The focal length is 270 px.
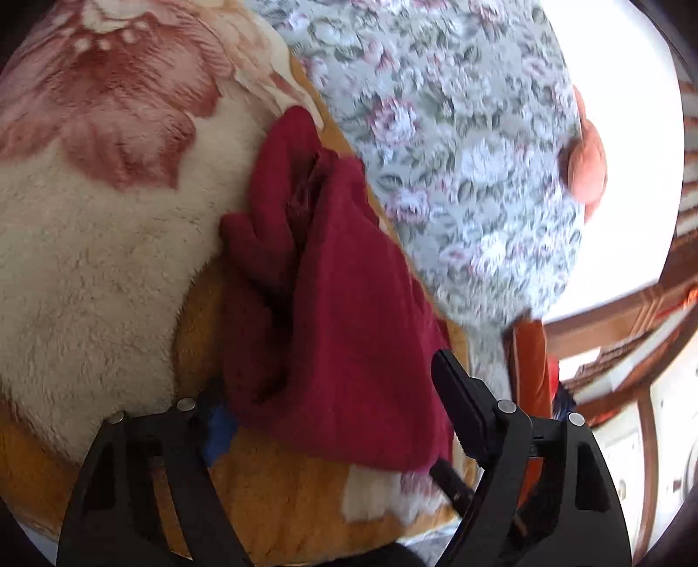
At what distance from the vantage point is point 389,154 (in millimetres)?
390

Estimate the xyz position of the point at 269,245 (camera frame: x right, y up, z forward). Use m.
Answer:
(-0.033, 0.017, 0.114)

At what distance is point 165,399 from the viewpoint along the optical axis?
0.234 feet

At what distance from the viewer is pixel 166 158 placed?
0.282ft

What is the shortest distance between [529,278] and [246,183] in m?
0.762

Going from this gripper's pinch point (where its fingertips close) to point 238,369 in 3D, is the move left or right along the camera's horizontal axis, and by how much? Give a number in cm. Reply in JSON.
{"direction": "left", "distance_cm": 4.1}

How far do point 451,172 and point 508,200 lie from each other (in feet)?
0.592

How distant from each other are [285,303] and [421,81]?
0.417 m

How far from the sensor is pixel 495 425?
2.68 inches

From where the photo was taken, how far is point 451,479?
7.08 inches

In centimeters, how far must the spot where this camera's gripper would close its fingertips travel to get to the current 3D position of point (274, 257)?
5.8

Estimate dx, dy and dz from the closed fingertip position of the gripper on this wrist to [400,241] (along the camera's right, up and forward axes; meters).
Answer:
(0.105, 0.117, 0.371)

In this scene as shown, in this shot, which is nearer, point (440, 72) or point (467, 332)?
point (440, 72)

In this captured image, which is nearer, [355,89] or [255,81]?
[255,81]

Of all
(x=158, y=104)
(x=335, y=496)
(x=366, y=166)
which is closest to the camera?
(x=158, y=104)

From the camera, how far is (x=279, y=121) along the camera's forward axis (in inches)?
5.86

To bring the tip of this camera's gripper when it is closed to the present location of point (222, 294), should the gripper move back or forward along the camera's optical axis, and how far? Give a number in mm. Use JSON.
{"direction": "back", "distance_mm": 25}

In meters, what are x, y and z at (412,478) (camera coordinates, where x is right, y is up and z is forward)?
(0.073, -0.212, 0.233)

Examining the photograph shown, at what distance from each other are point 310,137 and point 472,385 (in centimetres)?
18.7

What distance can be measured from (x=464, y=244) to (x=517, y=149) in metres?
0.242

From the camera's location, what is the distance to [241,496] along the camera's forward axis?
84mm

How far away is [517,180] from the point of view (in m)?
0.463

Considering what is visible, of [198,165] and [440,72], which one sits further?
[440,72]

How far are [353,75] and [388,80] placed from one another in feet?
0.179

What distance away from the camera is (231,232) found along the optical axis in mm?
109

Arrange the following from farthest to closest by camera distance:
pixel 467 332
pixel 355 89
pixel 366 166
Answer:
pixel 467 332, pixel 366 166, pixel 355 89

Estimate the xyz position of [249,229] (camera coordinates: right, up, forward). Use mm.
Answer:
(-42, 25, 111)
